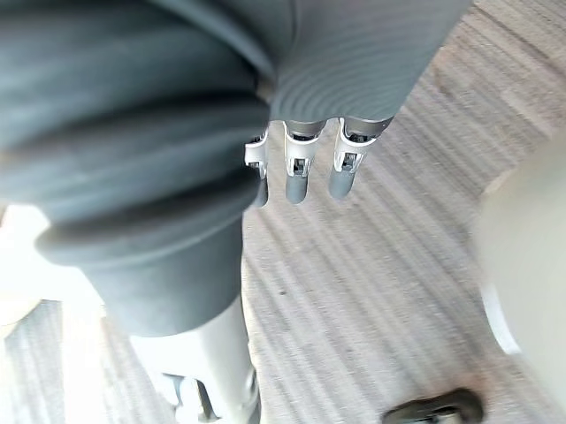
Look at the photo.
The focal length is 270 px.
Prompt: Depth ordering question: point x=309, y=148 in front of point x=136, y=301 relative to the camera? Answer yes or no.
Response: No.

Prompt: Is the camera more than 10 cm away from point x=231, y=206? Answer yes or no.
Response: No.

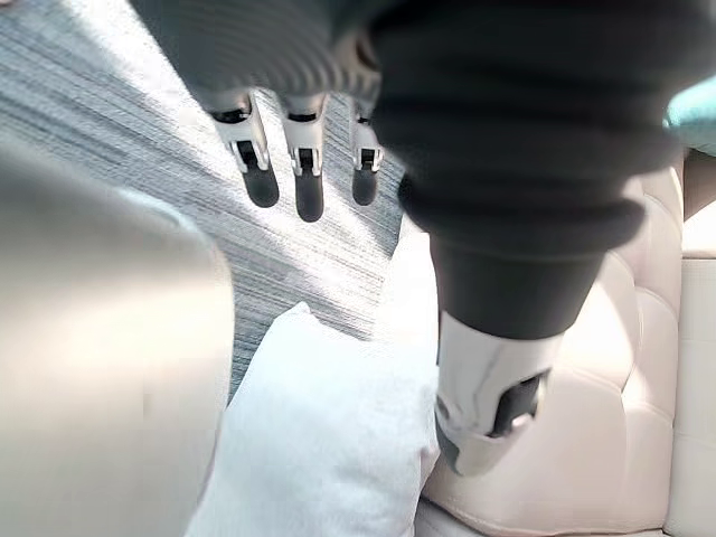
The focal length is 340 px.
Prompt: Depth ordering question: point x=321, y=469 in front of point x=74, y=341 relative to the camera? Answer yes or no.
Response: No.

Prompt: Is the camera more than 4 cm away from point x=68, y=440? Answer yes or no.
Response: Yes.

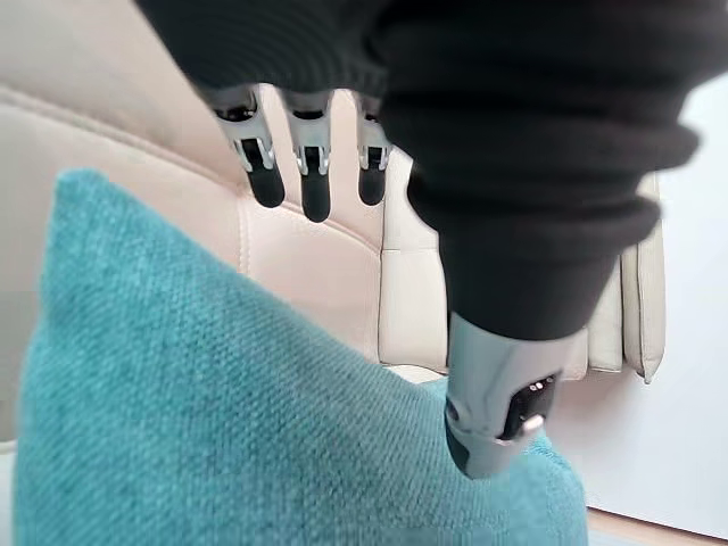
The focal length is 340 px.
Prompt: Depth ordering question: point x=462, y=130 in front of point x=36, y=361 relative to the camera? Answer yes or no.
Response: Yes.

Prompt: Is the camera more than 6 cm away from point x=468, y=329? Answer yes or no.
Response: Yes.

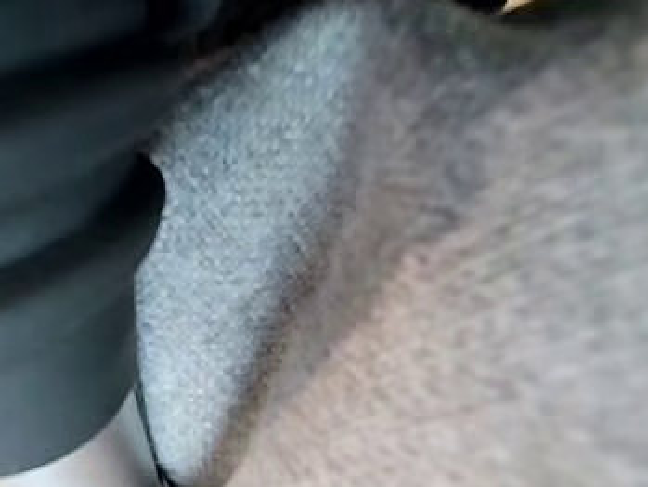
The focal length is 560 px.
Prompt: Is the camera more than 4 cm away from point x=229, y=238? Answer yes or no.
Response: Yes.

